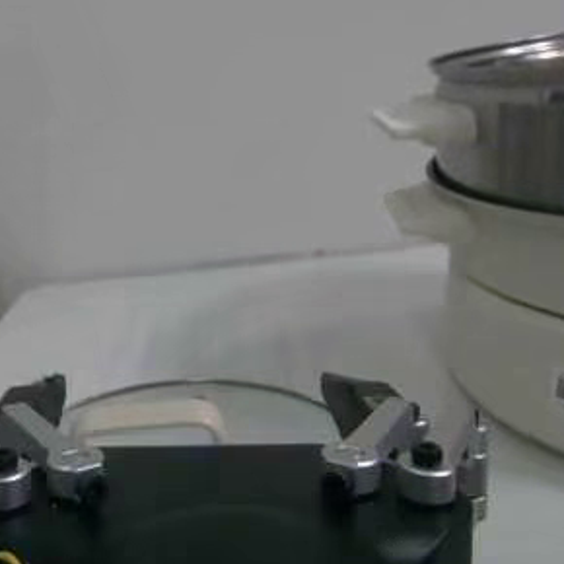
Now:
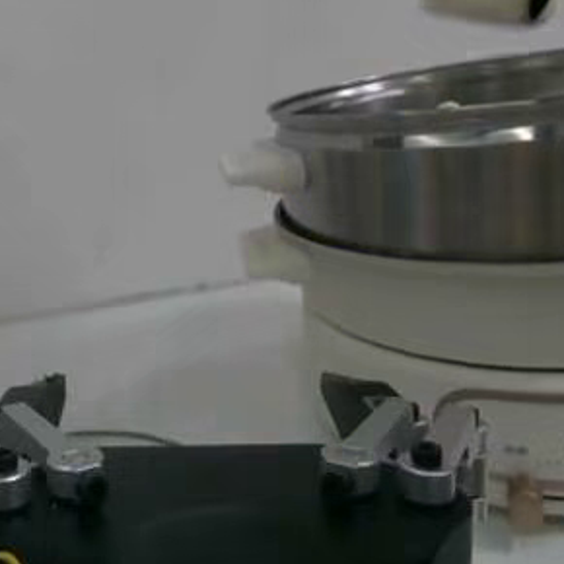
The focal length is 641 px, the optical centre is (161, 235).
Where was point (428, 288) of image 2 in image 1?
out of view
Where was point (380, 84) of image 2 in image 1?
[550, 43]
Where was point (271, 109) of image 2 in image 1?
[432, 63]
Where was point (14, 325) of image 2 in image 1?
[134, 277]
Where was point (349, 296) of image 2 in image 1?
[513, 258]
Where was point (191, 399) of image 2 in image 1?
[319, 358]
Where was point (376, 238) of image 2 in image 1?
[554, 196]
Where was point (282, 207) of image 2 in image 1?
[436, 163]
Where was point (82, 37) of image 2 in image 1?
out of view
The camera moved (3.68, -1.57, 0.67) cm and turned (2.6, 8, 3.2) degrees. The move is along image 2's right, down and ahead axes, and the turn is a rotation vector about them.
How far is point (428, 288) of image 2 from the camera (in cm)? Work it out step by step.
Same point in image 1: out of view, so can't triangulate
Depth: about 32.2 cm
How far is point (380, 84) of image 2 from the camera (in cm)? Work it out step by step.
Same point in image 1: (550, 43)
Lens distortion: small
Corrected for the turn = (550, 43) rotated by (-2.6, -8, -3.2) degrees = (423, 69)
Parallax in x = 423 - 380 = 43 px
Pixels from centre = 423 - 161 = 262 px
Depth = (focal length * move right - pixels from centre * move ahead) / parallax = (641 * 3.68 - 262 * 0.67) / 43 = (2358.88 - 175.54) / 43 = 2183.34 / 43 = 50.8 cm
